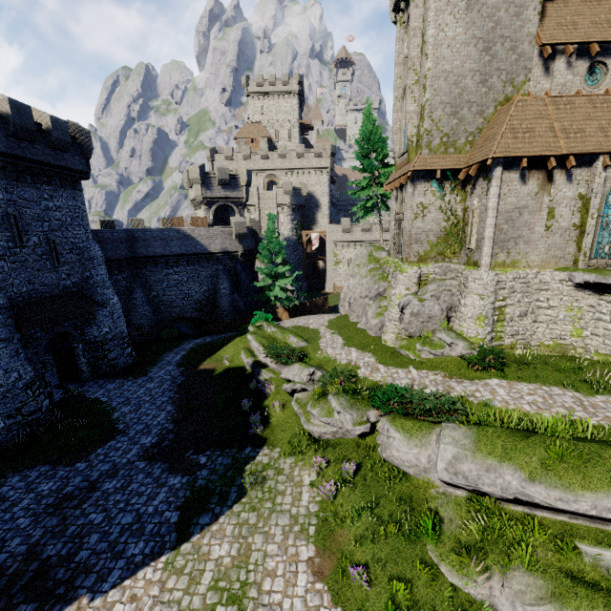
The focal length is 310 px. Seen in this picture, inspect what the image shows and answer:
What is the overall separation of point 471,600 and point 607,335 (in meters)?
14.2

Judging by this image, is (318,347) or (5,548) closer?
(5,548)

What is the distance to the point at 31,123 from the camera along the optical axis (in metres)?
16.7

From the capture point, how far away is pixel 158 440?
50.3 ft

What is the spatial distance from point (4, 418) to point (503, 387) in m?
23.7

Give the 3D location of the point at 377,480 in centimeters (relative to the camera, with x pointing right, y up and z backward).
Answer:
(271, -658, -1147)

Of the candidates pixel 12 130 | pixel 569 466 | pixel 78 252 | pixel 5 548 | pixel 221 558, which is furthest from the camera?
pixel 78 252

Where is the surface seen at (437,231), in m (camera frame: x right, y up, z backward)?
(8.36, 4.68, -19.31)

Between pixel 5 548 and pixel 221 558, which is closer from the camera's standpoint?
pixel 221 558

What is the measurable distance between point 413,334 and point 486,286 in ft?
15.9

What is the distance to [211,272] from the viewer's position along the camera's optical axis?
32844mm

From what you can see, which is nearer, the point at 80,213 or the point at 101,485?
the point at 101,485

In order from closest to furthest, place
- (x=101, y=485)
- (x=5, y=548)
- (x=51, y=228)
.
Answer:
(x=5, y=548), (x=101, y=485), (x=51, y=228)

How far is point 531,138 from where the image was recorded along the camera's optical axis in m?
15.2

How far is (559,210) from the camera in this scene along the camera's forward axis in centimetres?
1596

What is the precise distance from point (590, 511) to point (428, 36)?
2198 centimetres

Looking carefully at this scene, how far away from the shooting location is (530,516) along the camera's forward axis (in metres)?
8.81

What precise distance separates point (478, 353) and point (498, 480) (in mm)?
8838

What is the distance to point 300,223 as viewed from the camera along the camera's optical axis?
51.9 meters

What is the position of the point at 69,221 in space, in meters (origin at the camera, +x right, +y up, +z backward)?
(-15.82, 5.66, -20.45)

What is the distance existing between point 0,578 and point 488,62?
98.9ft

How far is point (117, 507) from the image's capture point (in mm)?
11359

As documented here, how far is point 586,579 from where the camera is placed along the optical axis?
7.29 metres
